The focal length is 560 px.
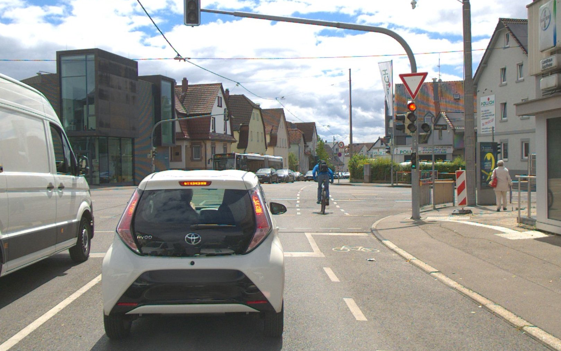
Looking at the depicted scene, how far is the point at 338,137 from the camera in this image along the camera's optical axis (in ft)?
172

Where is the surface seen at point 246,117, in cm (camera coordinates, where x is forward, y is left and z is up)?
(7630, 455, 756)

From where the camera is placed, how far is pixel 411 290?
288 inches

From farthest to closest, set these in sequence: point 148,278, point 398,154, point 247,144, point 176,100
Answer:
point 247,144
point 176,100
point 398,154
point 148,278

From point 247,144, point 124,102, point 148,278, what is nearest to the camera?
point 148,278

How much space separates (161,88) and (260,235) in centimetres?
4834

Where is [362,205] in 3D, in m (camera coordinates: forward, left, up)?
(23.45, -3.42, -1.19)

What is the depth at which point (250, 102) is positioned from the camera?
7907 cm

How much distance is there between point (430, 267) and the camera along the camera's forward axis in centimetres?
867

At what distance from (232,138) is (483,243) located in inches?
2340

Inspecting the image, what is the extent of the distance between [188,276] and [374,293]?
2974mm

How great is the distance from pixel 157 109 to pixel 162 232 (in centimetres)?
4802

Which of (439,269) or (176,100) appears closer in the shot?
(439,269)

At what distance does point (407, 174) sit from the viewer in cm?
4536

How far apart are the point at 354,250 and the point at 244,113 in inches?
2647

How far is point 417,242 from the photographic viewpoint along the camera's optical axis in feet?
36.3

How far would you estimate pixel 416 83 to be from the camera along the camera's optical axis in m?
16.2

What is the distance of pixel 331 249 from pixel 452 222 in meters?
4.76

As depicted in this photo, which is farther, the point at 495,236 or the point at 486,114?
the point at 486,114

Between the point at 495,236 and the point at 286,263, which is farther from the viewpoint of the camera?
the point at 495,236

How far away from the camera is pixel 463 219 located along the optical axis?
15.0 meters

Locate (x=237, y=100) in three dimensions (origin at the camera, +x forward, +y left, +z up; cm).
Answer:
(7904, 606, 1004)

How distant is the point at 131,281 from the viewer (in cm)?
470
